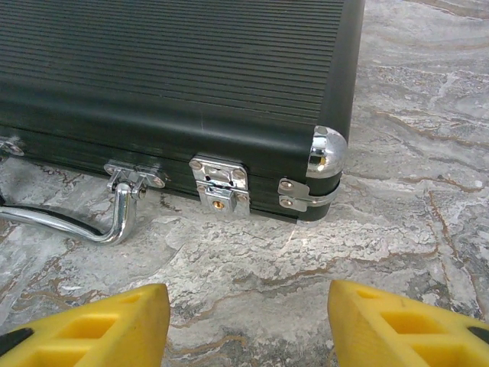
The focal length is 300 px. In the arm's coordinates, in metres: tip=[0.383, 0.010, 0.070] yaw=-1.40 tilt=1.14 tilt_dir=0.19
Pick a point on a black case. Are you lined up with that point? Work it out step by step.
Black case: pixel (176, 69)
Where the gripper would land if it went straight down: (253, 338)
Offset right in the picture ≈ -0.035 m
Offset up in the picture ≈ 0.111 m
Picture right, in the arm's axes = (cos(yaw), sin(yaw)) = (cos(-1.40), sin(-1.40)) = (0.170, -0.985)
Picture up, in the arm's axes = (-sin(yaw), cos(yaw)) = (0.985, 0.170)
Move = offset right * picture right + offset up * picture up = -0.035 * (0.170, -0.985) + 0.111 * (0.985, 0.170) = (0.103, 0.053) m
Target = tip + move = (0.383, 0.010) + (0.103, 0.053) = (0.486, 0.063) m
Length of the move = sqrt(0.103^2 + 0.053^2) = 0.116 m
Lined up (within 0.02 m)? 0.116 >= 0.02, so no
